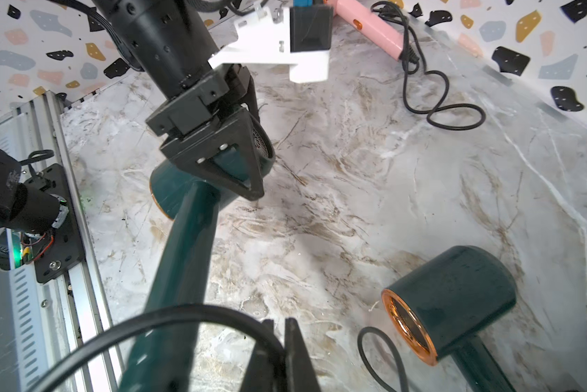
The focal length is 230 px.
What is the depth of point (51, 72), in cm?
50.9
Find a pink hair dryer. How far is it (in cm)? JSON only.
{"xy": [385, 36], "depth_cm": 42.4}
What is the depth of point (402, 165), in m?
0.36
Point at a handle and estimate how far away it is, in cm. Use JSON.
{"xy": [494, 391], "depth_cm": 21.8}
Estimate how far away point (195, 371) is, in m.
0.29
